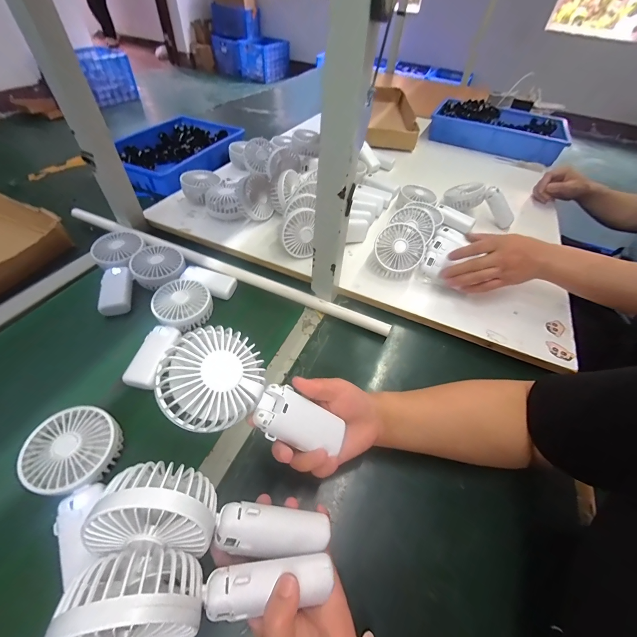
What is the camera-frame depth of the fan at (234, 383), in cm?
27.2
